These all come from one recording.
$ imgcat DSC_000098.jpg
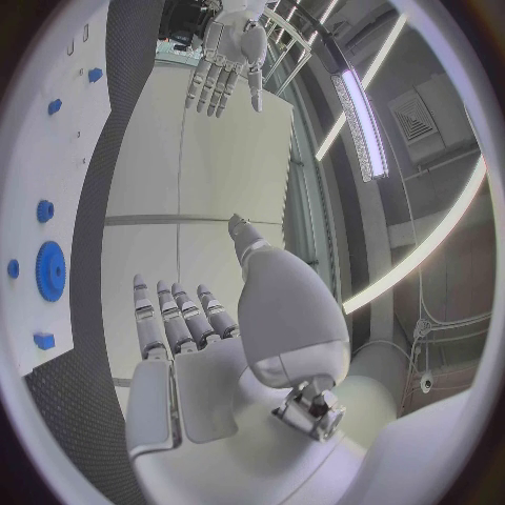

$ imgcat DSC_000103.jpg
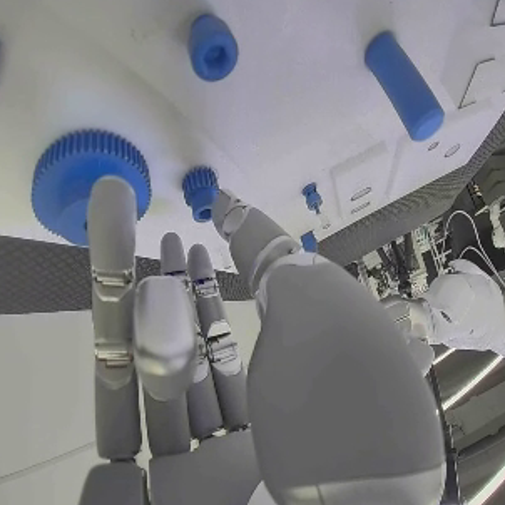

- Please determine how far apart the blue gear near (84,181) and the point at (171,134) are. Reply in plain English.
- The segment joining the blue gear near (84,181) and the point at (171,134) has a length of 4.3 cm.
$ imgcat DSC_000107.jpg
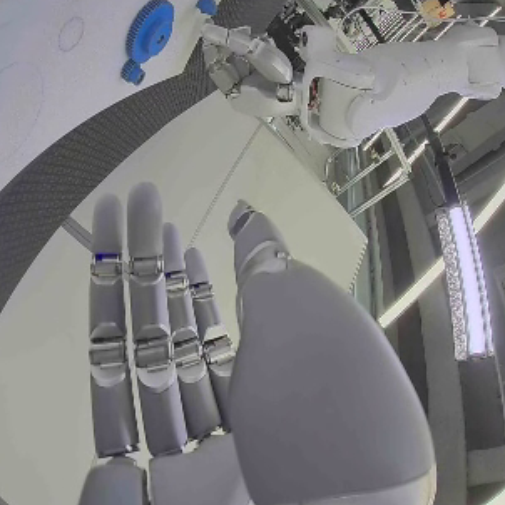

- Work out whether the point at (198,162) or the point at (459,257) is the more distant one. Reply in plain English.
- Seen from the camera, of the point at (198,162) and the point at (459,257) the further one is the point at (198,162).
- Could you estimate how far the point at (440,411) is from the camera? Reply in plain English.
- From the lens, the point at (440,411) is about 158.9 cm away.
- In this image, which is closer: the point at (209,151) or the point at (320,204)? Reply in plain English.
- Between the point at (209,151) and the point at (320,204), the one closer to the camera is the point at (209,151).
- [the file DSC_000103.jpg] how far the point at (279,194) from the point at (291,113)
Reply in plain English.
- The actual distance between the point at (279,194) and the point at (291,113) is close to 8.1 cm.
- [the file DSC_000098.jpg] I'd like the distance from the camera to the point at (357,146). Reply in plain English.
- The camera sees the point at (357,146) at a depth of 40.7 cm.
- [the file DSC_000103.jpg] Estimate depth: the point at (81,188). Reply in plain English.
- The depth of the point at (81,188) is 7.9 cm.
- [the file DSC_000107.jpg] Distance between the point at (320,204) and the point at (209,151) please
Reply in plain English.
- The straight-line distance between the point at (320,204) and the point at (209,151) is 75.0 cm.
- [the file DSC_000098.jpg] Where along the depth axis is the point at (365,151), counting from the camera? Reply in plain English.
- The point at (365,151) is at a depth of 39.1 cm.
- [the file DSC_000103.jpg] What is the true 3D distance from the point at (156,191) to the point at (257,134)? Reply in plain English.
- The distance separating the point at (156,191) and the point at (257,134) is roughly 6.5 cm.
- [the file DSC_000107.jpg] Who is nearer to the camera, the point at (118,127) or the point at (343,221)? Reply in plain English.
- Of the point at (118,127) and the point at (343,221), the one in front from the camera's view is the point at (118,127).
